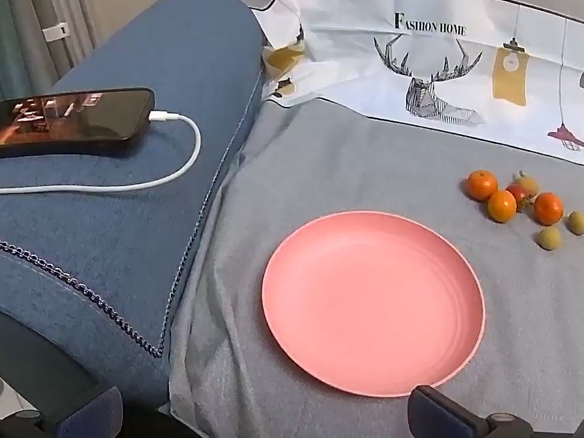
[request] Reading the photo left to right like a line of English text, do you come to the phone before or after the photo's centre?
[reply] Before.
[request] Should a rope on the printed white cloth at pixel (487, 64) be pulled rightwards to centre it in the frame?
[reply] No.
